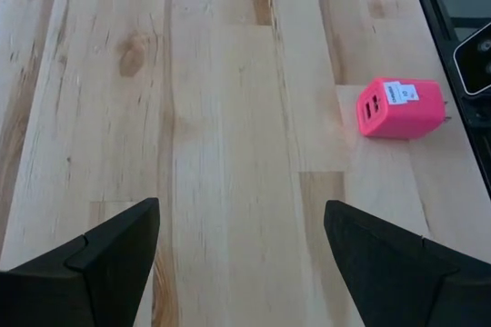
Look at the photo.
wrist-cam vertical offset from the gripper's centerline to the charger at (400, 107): up: 27 millimetres
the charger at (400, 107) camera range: 184 millimetres
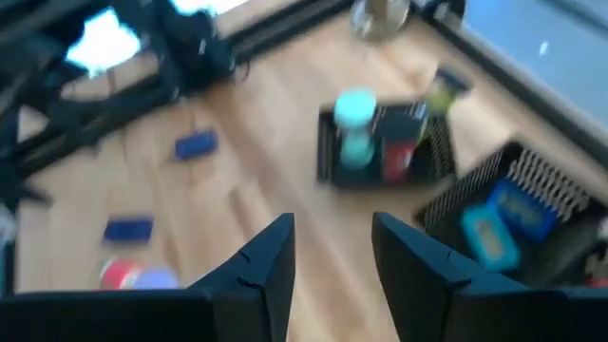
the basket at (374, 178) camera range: 380 millimetres
